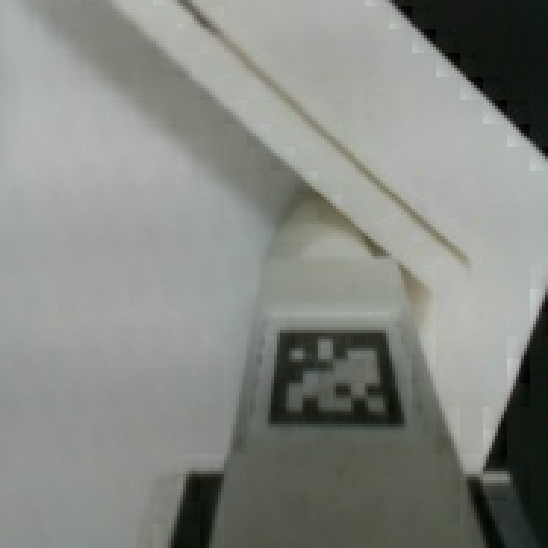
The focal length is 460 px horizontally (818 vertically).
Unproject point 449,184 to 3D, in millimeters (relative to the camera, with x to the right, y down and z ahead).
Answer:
(42, -12, 109)

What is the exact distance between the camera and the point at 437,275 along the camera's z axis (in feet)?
0.370

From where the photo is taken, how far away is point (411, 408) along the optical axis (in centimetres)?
7.3

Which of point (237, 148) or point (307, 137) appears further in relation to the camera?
point (237, 148)

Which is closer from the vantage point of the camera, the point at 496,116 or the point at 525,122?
the point at 496,116

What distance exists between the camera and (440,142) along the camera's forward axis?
107 mm

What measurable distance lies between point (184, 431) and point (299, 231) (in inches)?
2.16

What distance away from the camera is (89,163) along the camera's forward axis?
0.134 m

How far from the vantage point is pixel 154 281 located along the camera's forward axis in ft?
0.459

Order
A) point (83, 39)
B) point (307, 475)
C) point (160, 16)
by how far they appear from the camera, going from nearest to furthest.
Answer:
point (307, 475) < point (160, 16) < point (83, 39)

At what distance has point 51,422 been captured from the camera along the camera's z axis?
14.8 centimetres

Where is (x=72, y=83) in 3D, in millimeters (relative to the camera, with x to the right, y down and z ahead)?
(-55, -29, 130)

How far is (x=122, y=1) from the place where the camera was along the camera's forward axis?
0.103 m

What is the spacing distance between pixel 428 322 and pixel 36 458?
0.120 metres

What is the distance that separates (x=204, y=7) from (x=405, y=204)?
53 millimetres

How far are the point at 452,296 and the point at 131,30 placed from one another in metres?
0.093

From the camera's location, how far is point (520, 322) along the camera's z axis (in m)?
0.115

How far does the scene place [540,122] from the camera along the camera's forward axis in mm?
134

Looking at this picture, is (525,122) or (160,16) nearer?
(160,16)

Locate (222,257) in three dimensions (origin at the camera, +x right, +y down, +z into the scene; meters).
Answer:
(-0.015, -0.003, 0.138)

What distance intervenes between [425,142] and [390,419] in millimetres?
50

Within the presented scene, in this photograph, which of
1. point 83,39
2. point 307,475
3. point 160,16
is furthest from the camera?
point 83,39

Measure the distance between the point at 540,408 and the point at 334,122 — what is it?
0.097 meters
